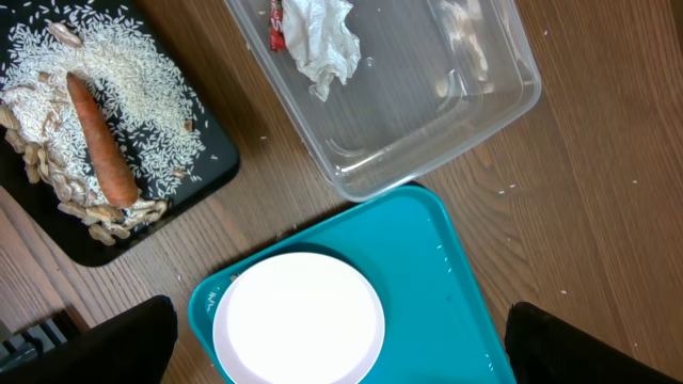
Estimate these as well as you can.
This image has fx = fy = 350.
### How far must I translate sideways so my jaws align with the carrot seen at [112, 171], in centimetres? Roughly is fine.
21 centimetres to the left, roughly.

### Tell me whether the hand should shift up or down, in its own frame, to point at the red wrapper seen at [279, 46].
Move the gripper up.

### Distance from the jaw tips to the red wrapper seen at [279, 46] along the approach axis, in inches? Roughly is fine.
11 inches in the pointing direction.

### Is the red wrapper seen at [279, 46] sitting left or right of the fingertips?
Pretty sure it's left.

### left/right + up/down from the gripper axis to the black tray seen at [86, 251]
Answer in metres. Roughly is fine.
Move 0.25 metres to the left and 0.13 metres down.

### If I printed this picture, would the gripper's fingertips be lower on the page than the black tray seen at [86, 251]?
Yes.

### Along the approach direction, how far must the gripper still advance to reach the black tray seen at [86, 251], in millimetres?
Estimated 205 millimetres.

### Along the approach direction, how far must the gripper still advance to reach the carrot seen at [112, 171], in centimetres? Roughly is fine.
Approximately 22 centimetres.

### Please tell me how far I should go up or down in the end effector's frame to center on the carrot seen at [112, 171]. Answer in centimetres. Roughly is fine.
The TCP, moving up or down in the end effector's frame to center on the carrot seen at [112, 171], needs to go 5 centimetres down.

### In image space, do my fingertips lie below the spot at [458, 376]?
No.

